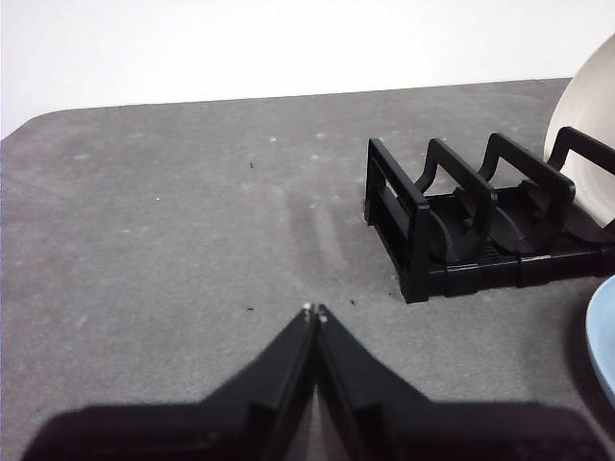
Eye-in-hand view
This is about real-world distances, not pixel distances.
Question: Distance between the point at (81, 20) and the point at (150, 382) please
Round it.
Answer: About 0.62 meters.

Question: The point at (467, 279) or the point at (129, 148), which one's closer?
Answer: The point at (467, 279).

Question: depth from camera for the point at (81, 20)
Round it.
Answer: About 0.65 meters.

